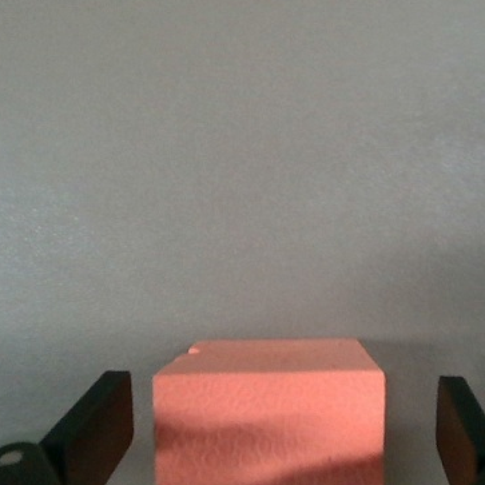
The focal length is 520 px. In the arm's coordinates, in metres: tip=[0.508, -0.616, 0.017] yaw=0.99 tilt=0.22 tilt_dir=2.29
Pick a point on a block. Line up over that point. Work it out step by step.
Block: pixel (270, 425)
Where the gripper would land: (285, 405)
Offset right in the image: about -0.004 m
Offset up in the image: about 0.004 m
Image right, in the arm's axes = (cos(yaw), sin(yaw)) = (cos(0.99), sin(0.99)) = (0.549, 0.836)
Image up, in the arm's axes = (-sin(yaw), cos(yaw)) = (-0.836, 0.549)
Move = offset right * image right + offset up * image up = -0.004 * (0.549, 0.836) + 0.004 * (-0.836, 0.549) = (-0.006, -0.001) m
Goal = tip + move = (0.508, -0.616) + (-0.006, -0.001) = (0.502, -0.617) m
Distance to move = sqrt((-0.006)^2 + (-0.001)^2) = 0.006 m
Lined up before moving (within 0.02 m)? 0.006 < 0.02, so yes
